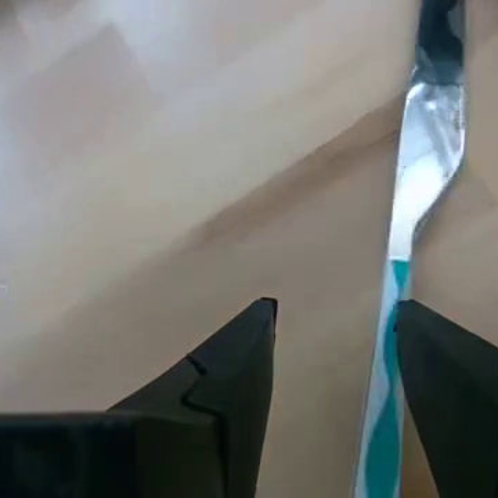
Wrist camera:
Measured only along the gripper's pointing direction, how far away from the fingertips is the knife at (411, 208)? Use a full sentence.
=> The remaining forward travel before the fingers are even with the knife at (411, 208) is 3 centimeters.
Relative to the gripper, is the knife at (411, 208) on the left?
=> No.
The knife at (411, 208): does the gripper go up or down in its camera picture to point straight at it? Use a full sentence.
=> In the gripper's camera frame, the direction toward the knife at (411, 208) is up.
